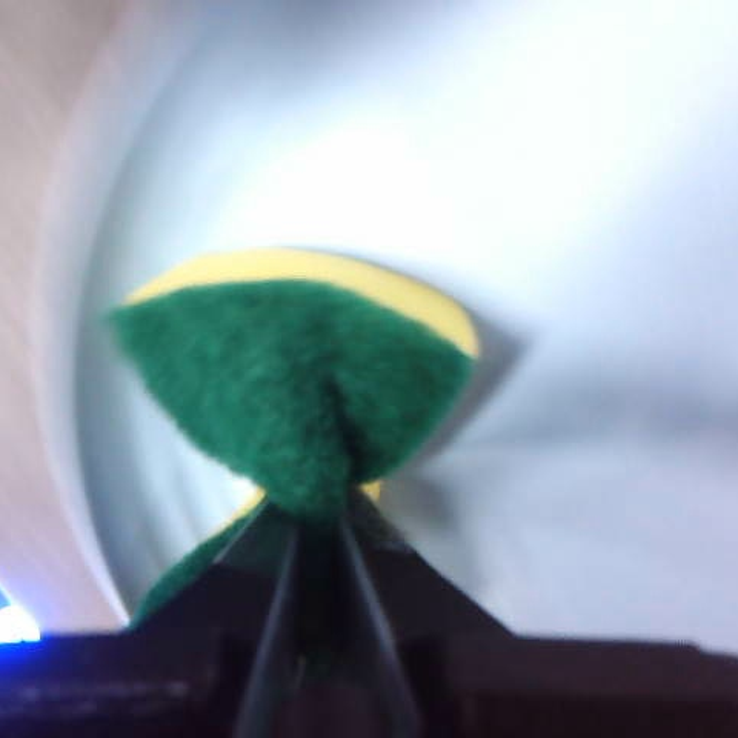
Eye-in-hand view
(1) At what distance from the camera does the sponge at (308, 368) appear? [mm] No need to be exact.
Solution: 154
(2) To grasp the sponge at (308, 368), what opening width is needed? [mm] No need to be exact.
Solution: 76
